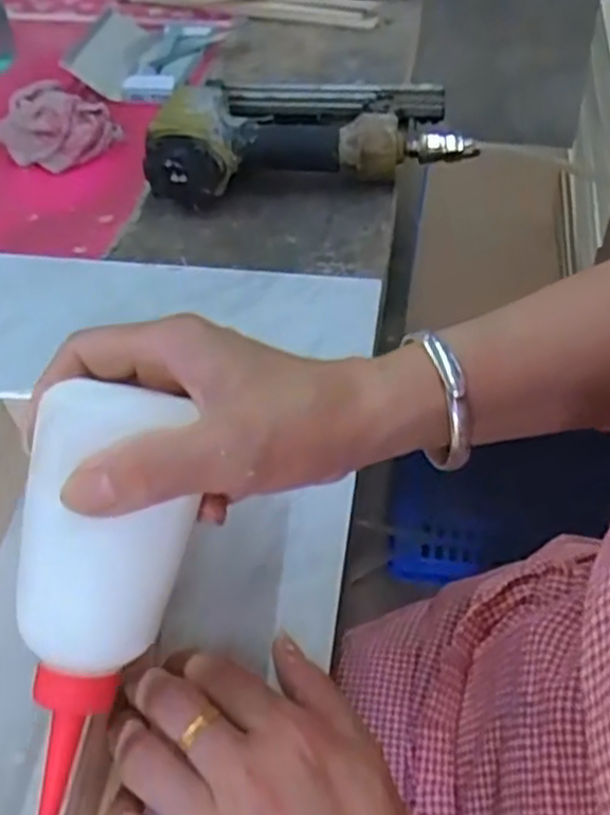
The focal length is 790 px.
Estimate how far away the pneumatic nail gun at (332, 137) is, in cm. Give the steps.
Endpoints: (148, 186), (476, 141)
Real size ~ 27.5 cm
Size in the image = sqrt((476 - 148)**2 + (186 - 141)**2) = 331 px
Distance from the camera = focal length * real size / size in the image = 790 * 27.5 / 331 = 65.6 cm
